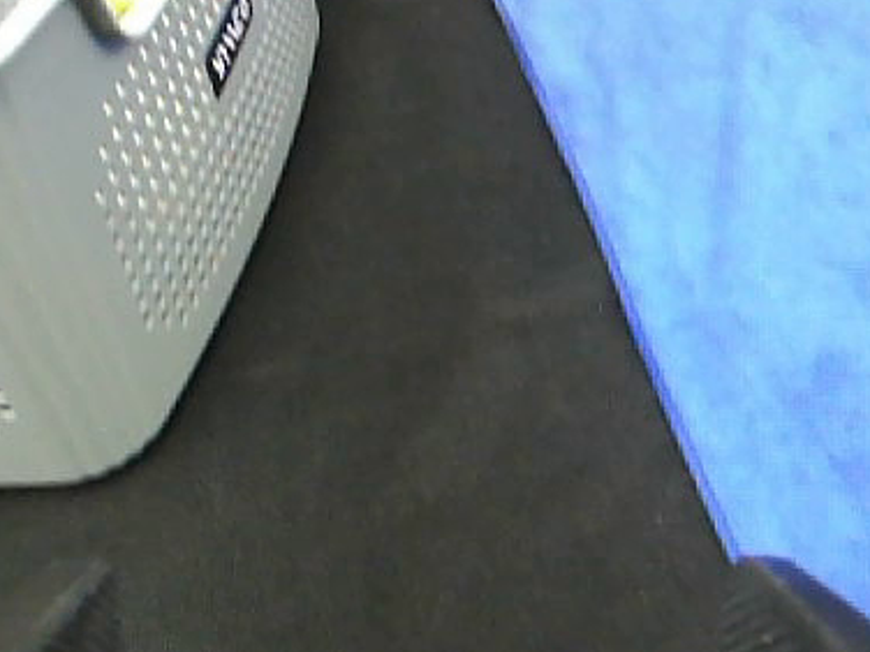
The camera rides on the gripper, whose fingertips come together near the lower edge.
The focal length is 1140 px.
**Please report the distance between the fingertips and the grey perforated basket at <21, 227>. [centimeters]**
About 26.4 centimeters

